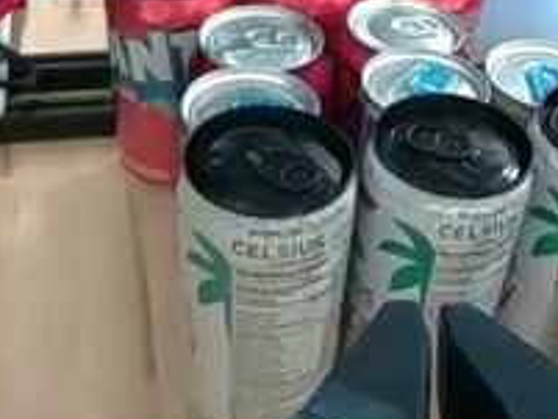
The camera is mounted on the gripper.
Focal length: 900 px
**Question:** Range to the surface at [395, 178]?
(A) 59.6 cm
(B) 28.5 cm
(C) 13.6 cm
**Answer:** (B)

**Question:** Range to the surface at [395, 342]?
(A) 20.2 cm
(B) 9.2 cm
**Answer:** (B)

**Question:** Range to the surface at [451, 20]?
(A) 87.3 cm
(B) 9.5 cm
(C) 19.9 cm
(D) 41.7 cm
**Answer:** (D)

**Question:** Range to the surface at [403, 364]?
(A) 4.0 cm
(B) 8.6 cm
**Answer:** (B)

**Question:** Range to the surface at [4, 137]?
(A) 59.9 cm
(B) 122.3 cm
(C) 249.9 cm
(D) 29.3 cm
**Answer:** (A)

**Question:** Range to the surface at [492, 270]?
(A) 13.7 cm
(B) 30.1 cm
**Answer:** (B)

